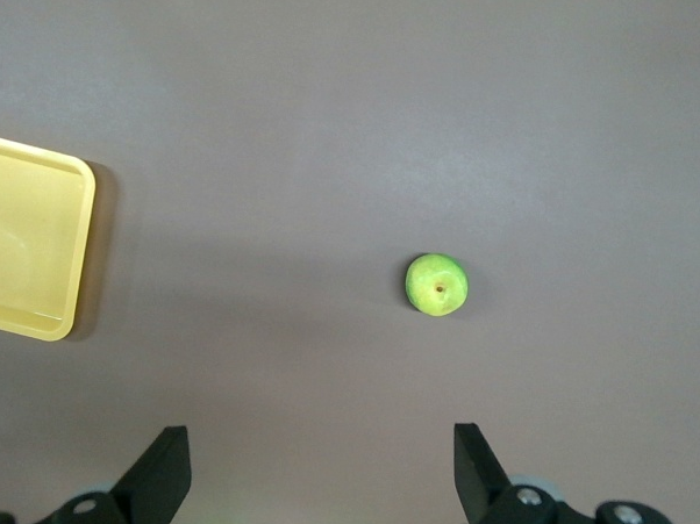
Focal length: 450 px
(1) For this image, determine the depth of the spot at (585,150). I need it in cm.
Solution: approx. 59.6 cm
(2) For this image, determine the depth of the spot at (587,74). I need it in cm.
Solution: approx. 58.4 cm
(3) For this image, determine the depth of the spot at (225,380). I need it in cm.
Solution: approx. 66.4 cm
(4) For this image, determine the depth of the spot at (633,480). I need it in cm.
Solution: approx. 65.1 cm
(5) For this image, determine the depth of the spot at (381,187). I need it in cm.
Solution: approx. 61.7 cm
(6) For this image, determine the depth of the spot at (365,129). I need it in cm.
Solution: approx. 60.8 cm
